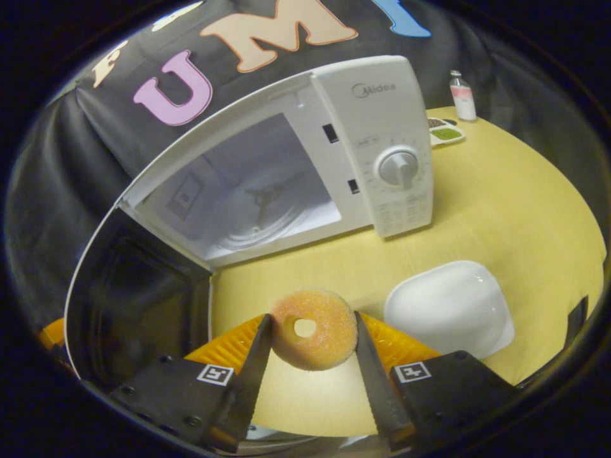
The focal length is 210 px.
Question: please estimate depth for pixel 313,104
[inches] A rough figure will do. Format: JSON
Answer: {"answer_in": 6}

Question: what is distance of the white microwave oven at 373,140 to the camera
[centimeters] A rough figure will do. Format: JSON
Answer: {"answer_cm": 16}

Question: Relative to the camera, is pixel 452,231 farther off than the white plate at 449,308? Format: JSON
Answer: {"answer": true}

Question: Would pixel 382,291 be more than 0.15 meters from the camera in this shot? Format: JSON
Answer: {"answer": true}

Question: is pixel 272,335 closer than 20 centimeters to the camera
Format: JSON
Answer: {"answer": true}

